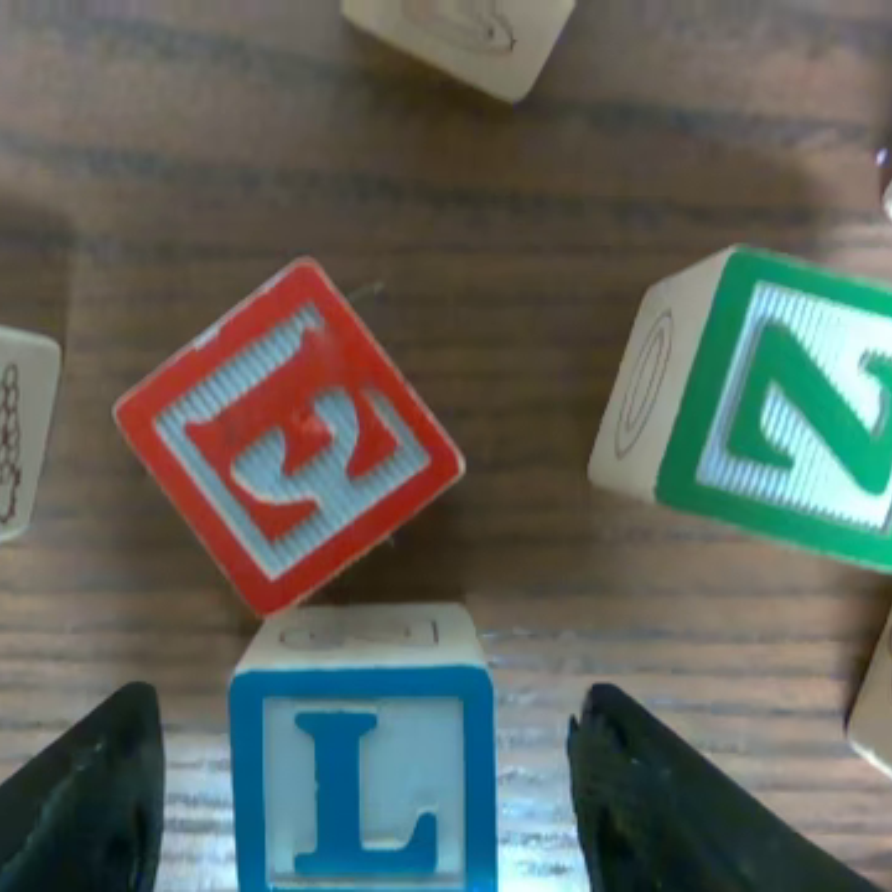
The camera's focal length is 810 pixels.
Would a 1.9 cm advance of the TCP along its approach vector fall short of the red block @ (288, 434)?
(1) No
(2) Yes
(1) No

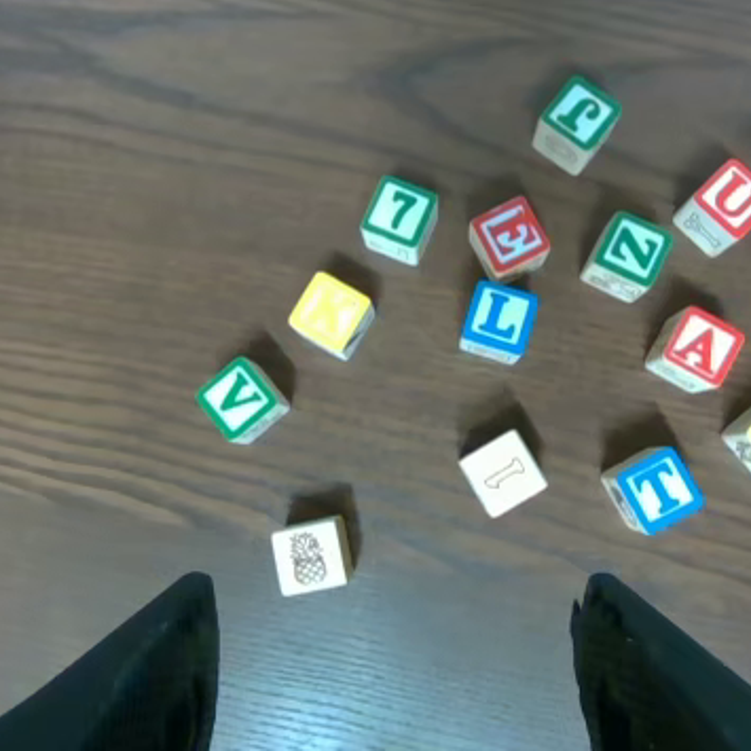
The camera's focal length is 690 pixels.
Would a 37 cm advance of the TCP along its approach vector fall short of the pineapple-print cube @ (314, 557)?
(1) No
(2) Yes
(1) No

